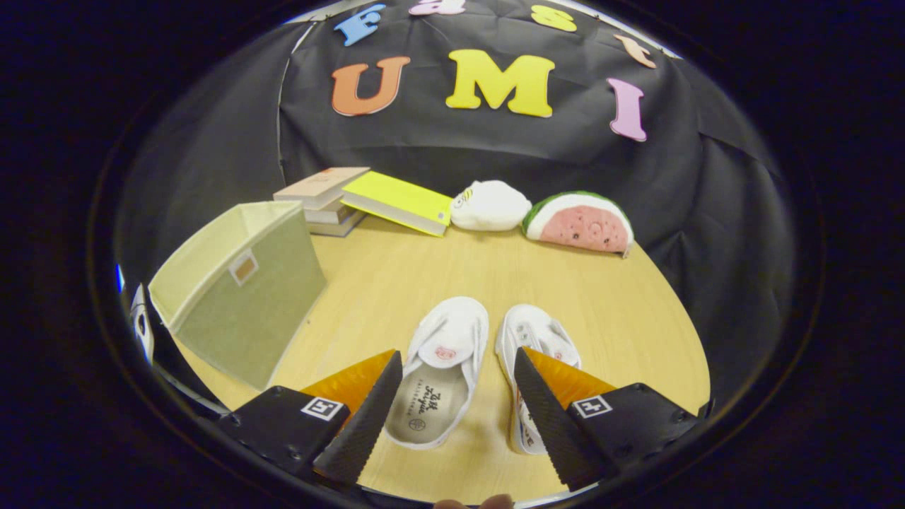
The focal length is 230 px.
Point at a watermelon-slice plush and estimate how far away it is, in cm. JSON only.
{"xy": [579, 223], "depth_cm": 45.6}
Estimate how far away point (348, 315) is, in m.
0.30
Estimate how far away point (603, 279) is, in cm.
40.0
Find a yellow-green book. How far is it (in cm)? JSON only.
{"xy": [400, 201], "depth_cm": 49.9}
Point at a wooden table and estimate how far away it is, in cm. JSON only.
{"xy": [601, 297], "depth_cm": 35.4}
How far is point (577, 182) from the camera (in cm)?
66.6
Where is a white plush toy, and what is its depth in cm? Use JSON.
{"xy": [490, 205], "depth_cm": 50.1}
